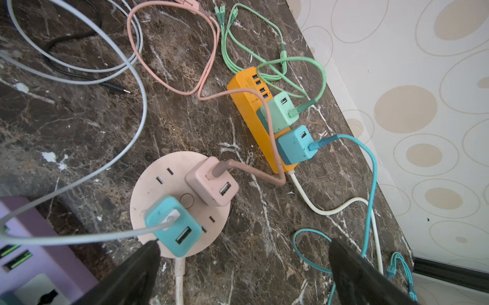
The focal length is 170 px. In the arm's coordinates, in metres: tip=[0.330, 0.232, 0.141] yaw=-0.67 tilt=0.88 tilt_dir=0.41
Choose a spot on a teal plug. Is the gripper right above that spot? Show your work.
Teal plug: at (294, 142)
Where the gripper would land: (187, 224)
Gap right in the picture: about 0.111 m
Gap up in the picture: about 0.093 m
Picture right, in the arm's axes = (cos(yaw), sin(yaw)) = (cos(-0.67), sin(-0.67)) = (0.784, -0.621)
Picture up, in the arm's axes = (-sin(yaw), cos(yaw)) = (0.621, 0.784)
Move = gap right * picture right + gap up * picture up = 0.111 * (0.784, -0.621) + 0.093 * (0.621, 0.784) = (0.145, 0.004) m
Target = tip + move = (0.330, 0.232) + (0.145, 0.004) = (0.475, 0.236) m
Distance to move = sqrt(0.145^2 + 0.004^2) = 0.145 m
Lined up (within 0.02 m)? 0.145 >= 0.02, so no
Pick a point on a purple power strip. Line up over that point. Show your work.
Purple power strip: at (53, 261)
Where the gripper would land: (187, 224)
Gap right in the picture: about -0.100 m
Gap up in the picture: about -0.014 m
Picture right, in the arm's axes = (cos(yaw), sin(yaw)) = (cos(-0.67), sin(-0.67)) = (0.784, -0.621)
Picture up, in the arm's axes = (-sin(yaw), cos(yaw)) = (0.621, 0.784)
Move = gap right * picture right + gap up * picture up = -0.100 * (0.784, -0.621) + (-0.014) * (0.621, 0.784) = (-0.087, 0.051) m
Target = tip + move = (0.330, 0.232) + (-0.087, 0.051) = (0.243, 0.283) m
Distance to move = sqrt((-0.087)^2 + 0.051^2) = 0.101 m
Lined up to begin with (within 0.02 m)? 0.101 >= 0.02, so no
